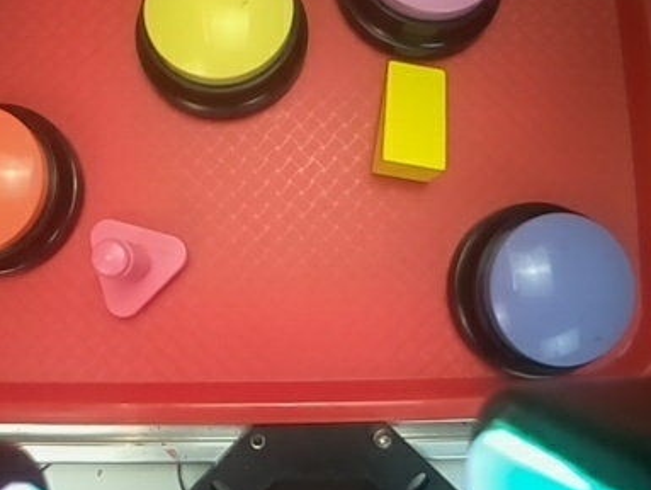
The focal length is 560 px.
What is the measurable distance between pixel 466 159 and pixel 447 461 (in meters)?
0.16

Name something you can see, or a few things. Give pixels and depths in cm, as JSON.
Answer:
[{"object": "purple button", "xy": [553, 288], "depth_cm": 26.2}]

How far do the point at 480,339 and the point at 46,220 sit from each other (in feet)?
0.71

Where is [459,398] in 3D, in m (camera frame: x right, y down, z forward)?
(0.065, 0.074, 0.274)

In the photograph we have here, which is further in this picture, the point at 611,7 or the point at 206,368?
the point at 611,7

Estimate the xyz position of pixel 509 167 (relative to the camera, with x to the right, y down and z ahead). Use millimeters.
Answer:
(97, -41, 307)

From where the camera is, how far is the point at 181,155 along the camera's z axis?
0.940 ft

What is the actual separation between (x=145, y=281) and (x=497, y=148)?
195mm

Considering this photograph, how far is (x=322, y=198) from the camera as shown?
0.29m

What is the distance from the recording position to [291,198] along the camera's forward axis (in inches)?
11.46

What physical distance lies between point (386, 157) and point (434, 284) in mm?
72

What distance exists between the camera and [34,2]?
0.29 m

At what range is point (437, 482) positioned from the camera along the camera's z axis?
262 millimetres

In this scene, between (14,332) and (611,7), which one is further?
(611,7)

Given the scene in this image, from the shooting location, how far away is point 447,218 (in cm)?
30.0

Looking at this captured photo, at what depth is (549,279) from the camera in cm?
26.2

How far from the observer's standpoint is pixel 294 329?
284 mm
